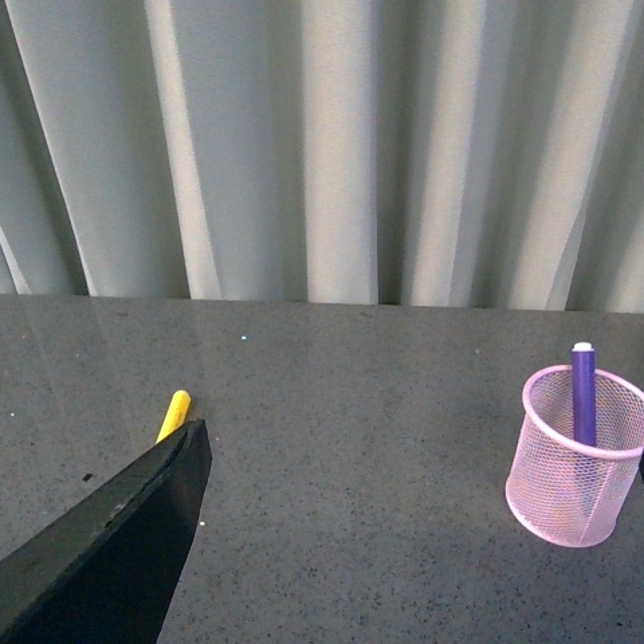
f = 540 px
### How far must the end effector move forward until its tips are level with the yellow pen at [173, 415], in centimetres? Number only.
27.9

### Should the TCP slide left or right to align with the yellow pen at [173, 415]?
left

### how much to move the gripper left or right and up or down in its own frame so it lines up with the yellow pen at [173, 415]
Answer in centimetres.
17.6 left, 22.0 down

